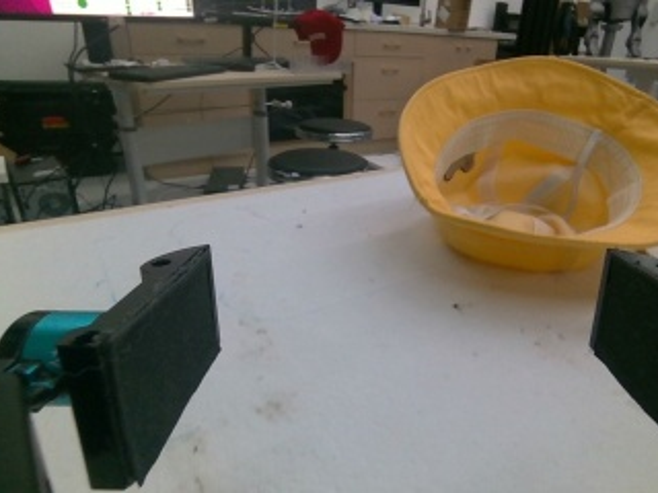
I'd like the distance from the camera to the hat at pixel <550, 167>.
roughly 372 millimetres
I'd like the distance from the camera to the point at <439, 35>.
roughly 2811 millimetres
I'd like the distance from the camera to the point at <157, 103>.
roughly 2360 millimetres
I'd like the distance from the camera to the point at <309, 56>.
roughly 1728 millimetres
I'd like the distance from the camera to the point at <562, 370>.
roughly 213 millimetres
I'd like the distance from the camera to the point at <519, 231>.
roughly 255 millimetres
